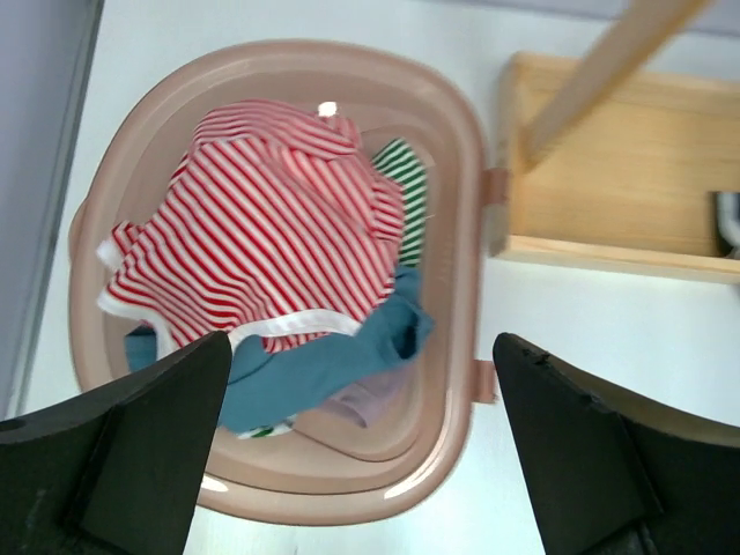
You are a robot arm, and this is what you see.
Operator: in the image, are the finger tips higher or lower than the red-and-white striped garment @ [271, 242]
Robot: In the image, the finger tips appear lower than the red-and-white striped garment @ [271, 242].
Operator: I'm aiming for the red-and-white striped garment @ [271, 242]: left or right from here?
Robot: The answer is left.
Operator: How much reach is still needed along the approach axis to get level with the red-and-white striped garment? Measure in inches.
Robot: 6.2 in forward.
